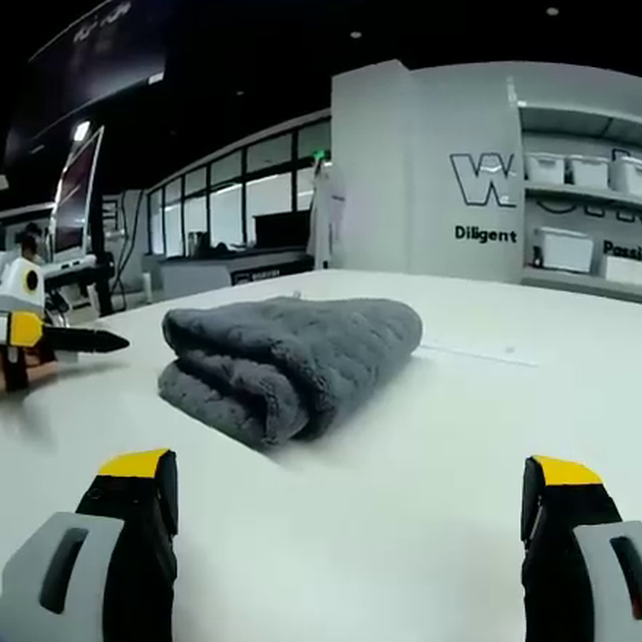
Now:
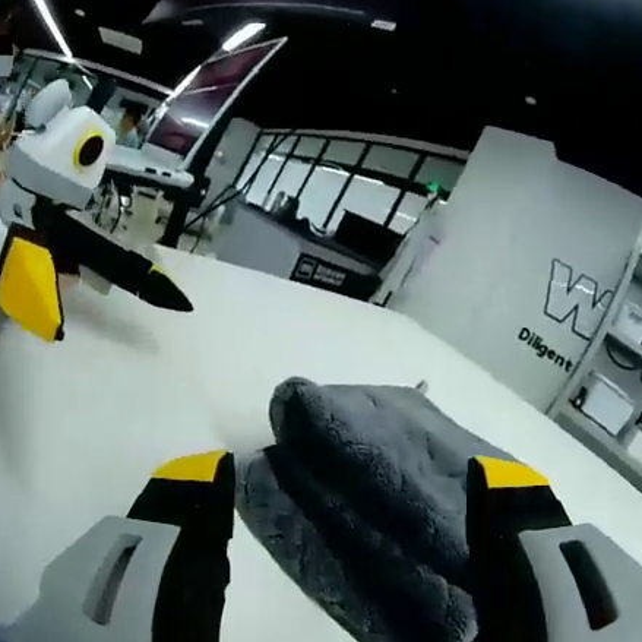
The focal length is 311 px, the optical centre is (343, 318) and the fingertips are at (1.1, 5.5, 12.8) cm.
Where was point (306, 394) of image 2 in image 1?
[177, 316]
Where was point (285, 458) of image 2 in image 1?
[182, 354]
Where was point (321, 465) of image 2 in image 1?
[201, 346]
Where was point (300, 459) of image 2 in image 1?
[189, 349]
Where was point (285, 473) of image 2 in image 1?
[185, 363]
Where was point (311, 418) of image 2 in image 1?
[182, 325]
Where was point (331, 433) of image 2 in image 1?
[196, 328]
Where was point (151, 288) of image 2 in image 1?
[101, 343]
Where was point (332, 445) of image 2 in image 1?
[194, 330]
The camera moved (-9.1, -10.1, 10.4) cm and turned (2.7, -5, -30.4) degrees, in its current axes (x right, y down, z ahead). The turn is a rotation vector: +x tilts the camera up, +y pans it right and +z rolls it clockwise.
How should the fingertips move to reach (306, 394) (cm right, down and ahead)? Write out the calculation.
In image 1: (177, 316)
Lens distortion: too large to triangulate
Estimated depth ≈ 16.1 cm
Right of the camera = (x - centre x) * depth / focal length = (306 - 343) * 16.1 / 311 = -1.9 cm
Down from the camera = (y - centre y) * depth / focal length = (394 - 318) * 16.1 / 311 = 3.9 cm
From the fingertips = (right, down, depth) - fingertips = (-1.9, 3.9, 16.1) - (1.1, 5.5, 12.8) = (-3.0, -1.6, 3.3) cm
Between the fingers? no
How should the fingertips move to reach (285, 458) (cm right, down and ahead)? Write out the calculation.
In image 1: (182, 354)
Lens distortion: too large to triangulate
Estimated depth ≈ 15.4 cm
Right of the camera ≈ -3.1 cm
Down from the camera ≈ 7.6 cm
From the fingertips = (right, down, depth) - fingertips = (-3.1, 7.6, 15.4) - (1.1, 5.5, 12.8) = (-4.2, 2.1, 2.6) cm
Between the fingers? no
